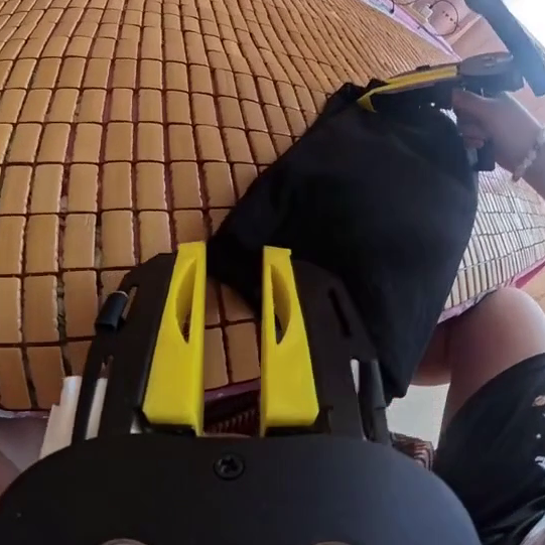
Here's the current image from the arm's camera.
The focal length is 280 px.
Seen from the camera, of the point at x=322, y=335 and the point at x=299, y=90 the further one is the point at x=299, y=90.
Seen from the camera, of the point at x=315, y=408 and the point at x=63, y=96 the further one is the point at x=63, y=96.
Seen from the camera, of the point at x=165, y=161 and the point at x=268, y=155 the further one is the point at x=268, y=155.
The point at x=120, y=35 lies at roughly 19 cm from the camera.
